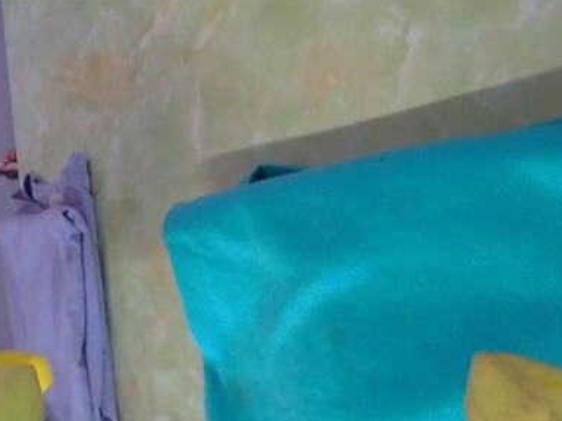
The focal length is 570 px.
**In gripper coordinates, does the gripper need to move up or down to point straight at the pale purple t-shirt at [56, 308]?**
Down.

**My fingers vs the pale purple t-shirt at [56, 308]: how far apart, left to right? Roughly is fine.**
15 cm to the left.

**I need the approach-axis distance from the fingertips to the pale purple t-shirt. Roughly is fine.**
30 cm.

